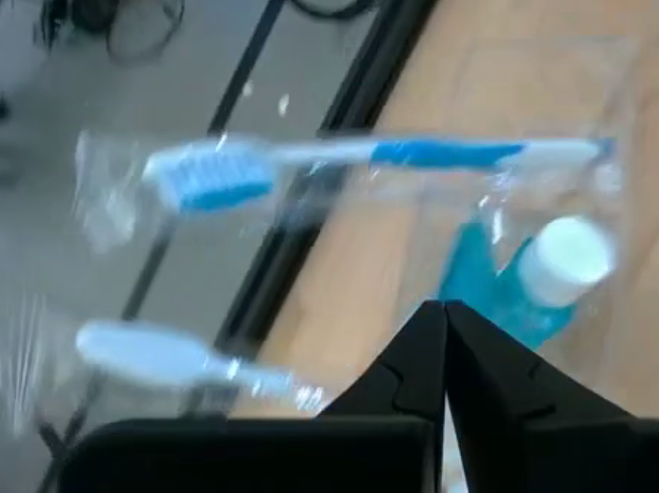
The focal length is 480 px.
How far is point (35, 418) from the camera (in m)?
1.792
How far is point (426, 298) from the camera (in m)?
0.244
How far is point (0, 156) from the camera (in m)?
2.186
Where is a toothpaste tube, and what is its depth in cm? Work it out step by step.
Pixel: (539, 266)
Edges: (518, 252), (578, 299)
Span in the image = sqrt((578 - 518)^2 + (299 - 252)^2) = 76 px
Actual span ≈ 2.3 cm
Distance = focal length * actual span / span in the image = 480 * 2.3 / 76 = 14.5 cm
